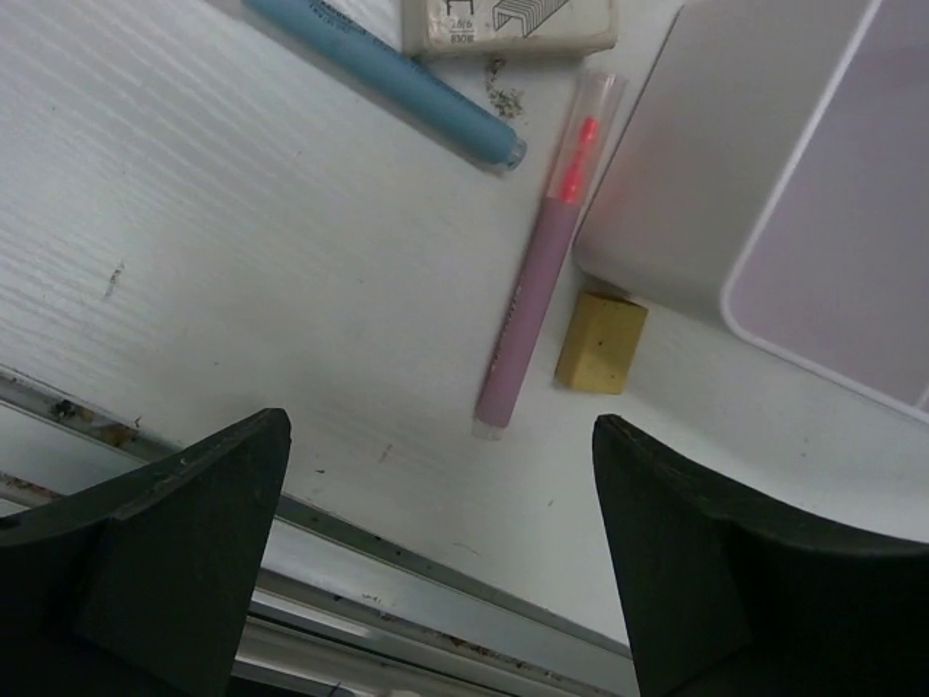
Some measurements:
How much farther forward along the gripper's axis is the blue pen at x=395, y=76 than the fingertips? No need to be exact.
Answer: 6 centimeters.
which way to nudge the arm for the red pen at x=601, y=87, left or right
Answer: Right.
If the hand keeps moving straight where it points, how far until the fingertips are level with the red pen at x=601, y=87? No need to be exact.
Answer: 8 centimeters.
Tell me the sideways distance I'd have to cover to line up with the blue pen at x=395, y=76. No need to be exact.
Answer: Left by 1 centimeter.
